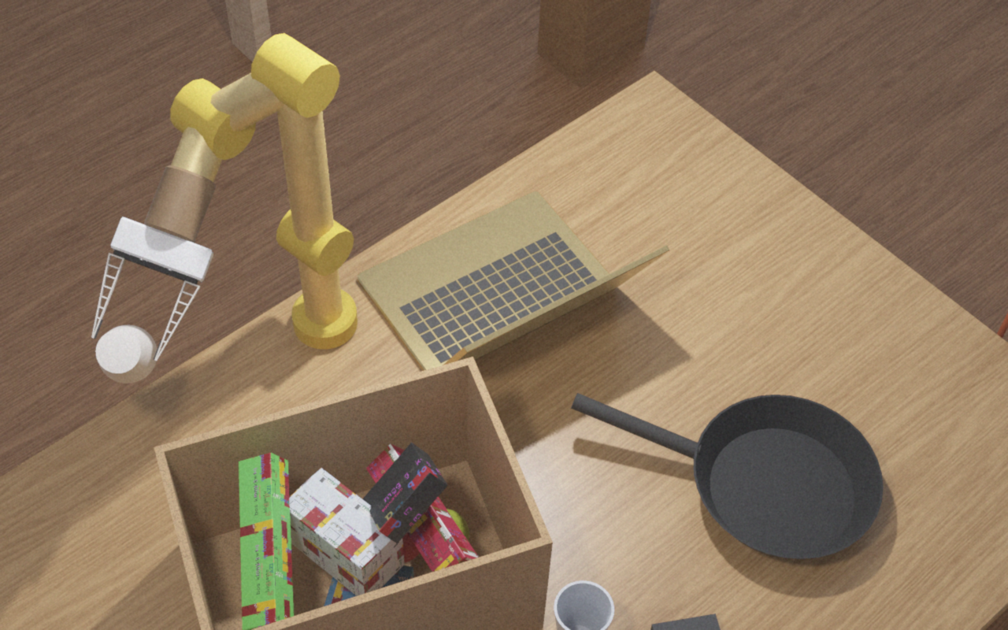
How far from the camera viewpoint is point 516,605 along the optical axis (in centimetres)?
164.9

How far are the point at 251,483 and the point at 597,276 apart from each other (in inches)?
25.45

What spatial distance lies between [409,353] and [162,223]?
45.1 cm

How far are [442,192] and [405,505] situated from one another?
1.65 m

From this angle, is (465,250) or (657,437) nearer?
(657,437)

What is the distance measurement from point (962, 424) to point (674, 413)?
1.268 ft

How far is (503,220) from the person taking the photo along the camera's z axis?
6.888 ft

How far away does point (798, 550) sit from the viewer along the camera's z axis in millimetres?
1796

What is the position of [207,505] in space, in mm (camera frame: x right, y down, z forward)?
(-357, 230, 1727)

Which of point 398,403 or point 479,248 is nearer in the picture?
point 398,403

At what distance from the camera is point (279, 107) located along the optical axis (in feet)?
5.33

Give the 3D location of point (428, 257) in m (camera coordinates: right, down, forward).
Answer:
(-0.109, -0.083, 2.054)

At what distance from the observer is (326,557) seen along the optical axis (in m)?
1.63

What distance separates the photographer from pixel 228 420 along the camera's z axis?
1.89 m

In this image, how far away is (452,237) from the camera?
2077mm

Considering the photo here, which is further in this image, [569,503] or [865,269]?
[865,269]

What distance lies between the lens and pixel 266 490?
1599mm
